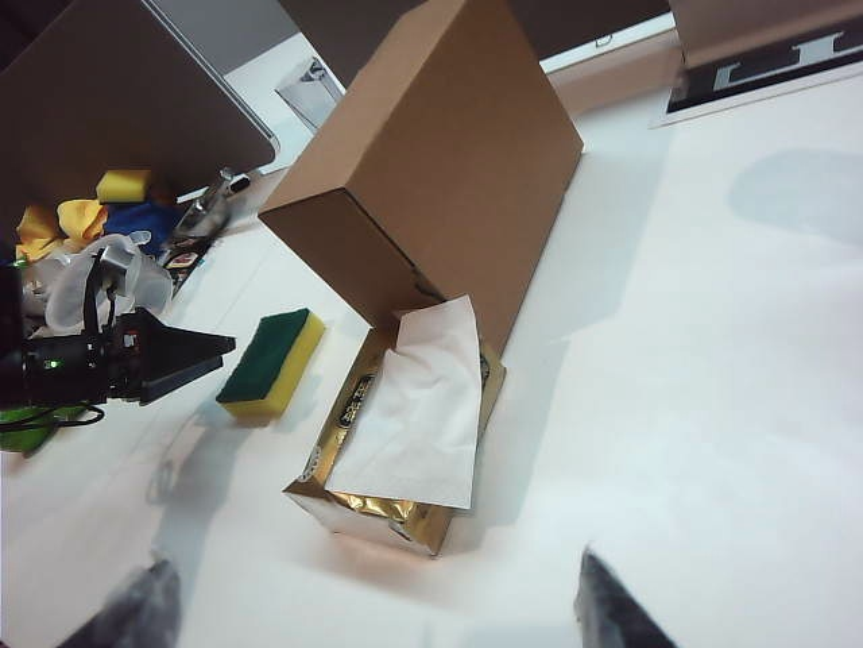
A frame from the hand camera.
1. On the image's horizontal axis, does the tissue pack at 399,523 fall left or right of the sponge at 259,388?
Right
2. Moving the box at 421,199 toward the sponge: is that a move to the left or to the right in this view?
Left
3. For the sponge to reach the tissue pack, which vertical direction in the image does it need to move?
Down
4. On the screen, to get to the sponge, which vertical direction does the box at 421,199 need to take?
Down
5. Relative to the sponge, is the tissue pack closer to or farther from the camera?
Closer
